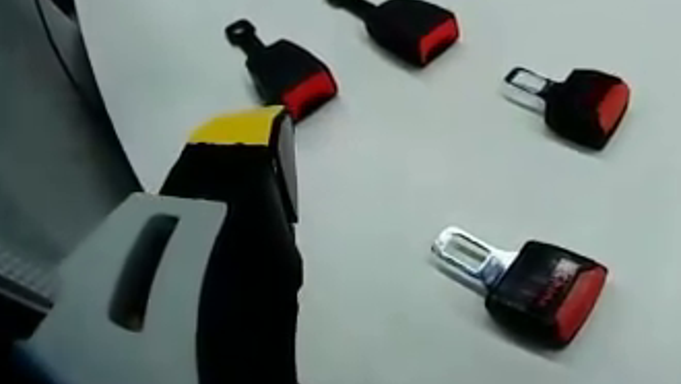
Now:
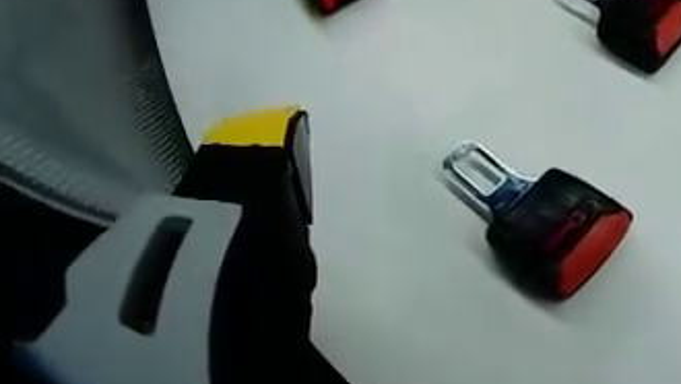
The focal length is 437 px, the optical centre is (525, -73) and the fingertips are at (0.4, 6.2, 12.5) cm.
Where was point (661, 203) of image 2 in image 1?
[631, 256]
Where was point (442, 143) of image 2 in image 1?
[427, 234]
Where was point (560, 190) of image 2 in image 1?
[540, 257]
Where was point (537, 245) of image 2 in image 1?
[531, 305]
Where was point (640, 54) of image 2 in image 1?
[587, 135]
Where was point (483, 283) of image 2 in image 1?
[486, 346]
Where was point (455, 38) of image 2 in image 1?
[417, 138]
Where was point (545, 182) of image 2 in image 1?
[526, 253]
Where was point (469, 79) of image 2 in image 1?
[437, 174]
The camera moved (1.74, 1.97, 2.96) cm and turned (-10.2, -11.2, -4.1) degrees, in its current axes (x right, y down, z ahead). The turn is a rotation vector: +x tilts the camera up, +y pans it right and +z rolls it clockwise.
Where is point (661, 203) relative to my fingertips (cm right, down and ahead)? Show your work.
In image 1: (631, 256)
Lens distortion: too large to triangulate
Estimated depth ≈ 17.3 cm
Right of the camera ≈ 6.5 cm
Down from the camera ≈ 13.4 cm
Offset = (right, down, depth) - fingertips = (6.5, 13.4, 17.3) - (0.4, 6.2, 12.5) = (6.1, 7.2, 4.8) cm
If I closed now, would that point be between the fingertips? no
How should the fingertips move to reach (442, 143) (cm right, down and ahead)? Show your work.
In image 1: (427, 234)
Lens distortion: too large to triangulate
Estimated depth ≈ 20.6 cm
Right of the camera ≈ -4.4 cm
Down from the camera ≈ 11.3 cm
Offset = (right, down, depth) - fingertips = (-4.4, 11.3, 20.6) - (0.4, 6.2, 12.5) = (-4.8, 5.1, 8.1) cm
If I closed now, would that point be between the fingertips? no
